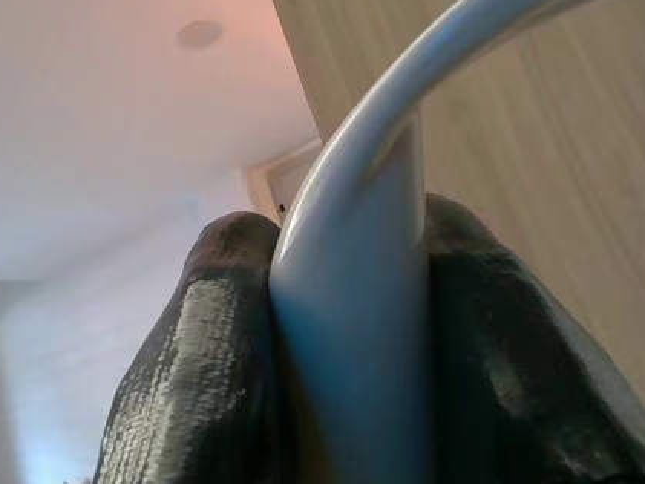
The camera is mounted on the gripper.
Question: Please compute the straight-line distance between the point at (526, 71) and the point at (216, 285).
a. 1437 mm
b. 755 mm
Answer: b

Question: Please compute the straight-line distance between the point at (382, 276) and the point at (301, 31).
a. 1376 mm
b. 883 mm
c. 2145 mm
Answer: b

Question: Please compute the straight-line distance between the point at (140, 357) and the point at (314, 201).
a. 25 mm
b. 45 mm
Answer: a

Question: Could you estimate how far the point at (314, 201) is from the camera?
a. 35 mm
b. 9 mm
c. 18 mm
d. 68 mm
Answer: d

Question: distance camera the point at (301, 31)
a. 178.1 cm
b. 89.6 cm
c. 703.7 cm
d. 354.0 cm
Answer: b

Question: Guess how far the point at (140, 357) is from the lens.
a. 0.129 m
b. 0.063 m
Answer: b

